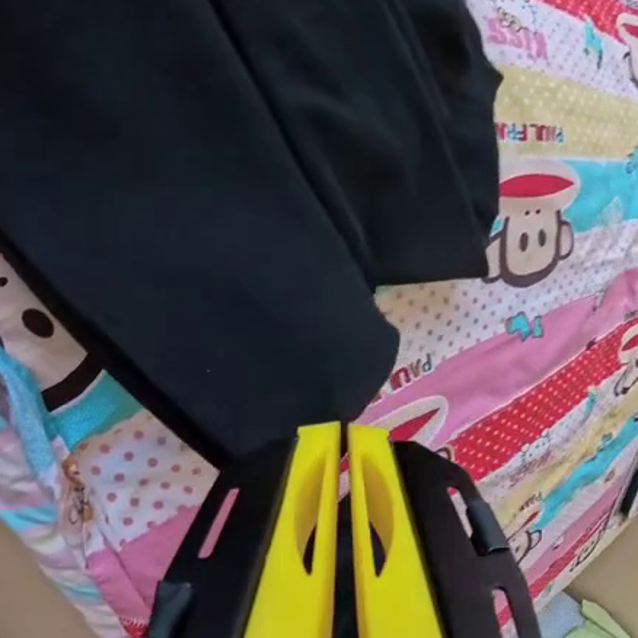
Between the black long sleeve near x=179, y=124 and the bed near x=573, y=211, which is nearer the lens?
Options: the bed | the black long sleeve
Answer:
the black long sleeve
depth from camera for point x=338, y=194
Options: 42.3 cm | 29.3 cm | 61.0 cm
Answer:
29.3 cm
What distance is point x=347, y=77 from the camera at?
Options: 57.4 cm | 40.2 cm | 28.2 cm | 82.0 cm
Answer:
28.2 cm
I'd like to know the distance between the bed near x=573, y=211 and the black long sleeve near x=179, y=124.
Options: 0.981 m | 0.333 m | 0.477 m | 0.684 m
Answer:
0.477 m
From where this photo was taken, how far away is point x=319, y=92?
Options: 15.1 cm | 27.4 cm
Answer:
27.4 cm
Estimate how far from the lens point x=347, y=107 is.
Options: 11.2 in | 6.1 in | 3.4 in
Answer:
11.2 in
